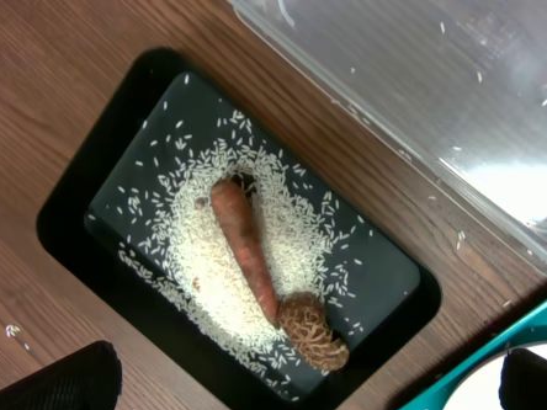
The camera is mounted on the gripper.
how much further forward from the jaw tips to the carrot stick near (229, 201)
Use m. Round it. Format: JSON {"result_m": 0.20}
Moving forward 0.4 metres along where it's aimed, does the hand stay short of the black tray near (393, 285)? Format: JSON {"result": false}
Is the carrot stick near (229, 201) to the gripper's left or to its right? Format: JSON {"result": "left"}
